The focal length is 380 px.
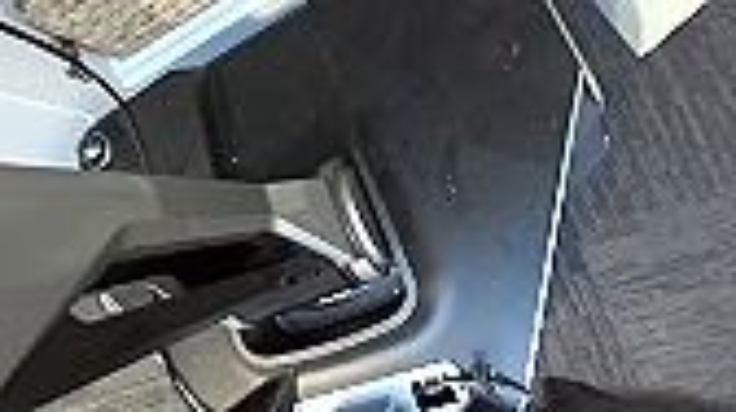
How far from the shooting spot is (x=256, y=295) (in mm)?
223

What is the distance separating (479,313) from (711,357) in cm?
47.0

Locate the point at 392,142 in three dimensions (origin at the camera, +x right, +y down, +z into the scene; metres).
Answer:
(0.037, -0.072, 0.413)

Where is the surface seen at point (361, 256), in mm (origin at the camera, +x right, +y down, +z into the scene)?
(3, 40, 329)

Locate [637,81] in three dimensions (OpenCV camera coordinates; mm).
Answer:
(436, -200, 591)

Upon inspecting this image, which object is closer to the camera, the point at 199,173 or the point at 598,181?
the point at 199,173

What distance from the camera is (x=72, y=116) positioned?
0.657 meters

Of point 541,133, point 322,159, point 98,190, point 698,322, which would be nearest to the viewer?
point 98,190

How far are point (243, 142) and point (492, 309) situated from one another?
0.370m

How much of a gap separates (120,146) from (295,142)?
26.8 cm

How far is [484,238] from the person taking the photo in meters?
0.373

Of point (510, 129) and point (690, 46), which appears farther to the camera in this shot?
point (690, 46)

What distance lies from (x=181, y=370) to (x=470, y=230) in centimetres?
39.0

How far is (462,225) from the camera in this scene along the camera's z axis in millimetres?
381

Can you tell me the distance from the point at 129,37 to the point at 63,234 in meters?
0.748

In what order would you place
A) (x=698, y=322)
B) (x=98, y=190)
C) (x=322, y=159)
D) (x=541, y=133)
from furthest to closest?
(x=698, y=322), (x=322, y=159), (x=541, y=133), (x=98, y=190)

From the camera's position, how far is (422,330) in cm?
38.3

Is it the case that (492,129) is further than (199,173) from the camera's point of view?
No

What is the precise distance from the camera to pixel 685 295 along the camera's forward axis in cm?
57.3

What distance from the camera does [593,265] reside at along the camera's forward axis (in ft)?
1.996

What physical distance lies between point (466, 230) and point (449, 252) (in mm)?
28

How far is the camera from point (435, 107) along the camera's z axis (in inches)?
15.78

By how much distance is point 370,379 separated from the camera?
39.6 cm
